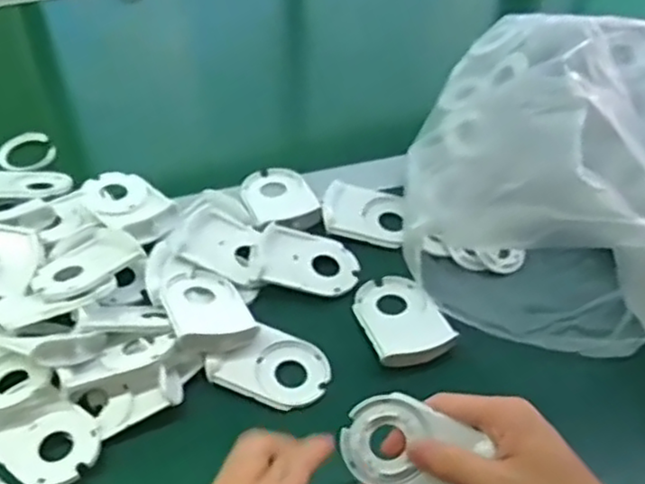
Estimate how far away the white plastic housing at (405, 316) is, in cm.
51.3
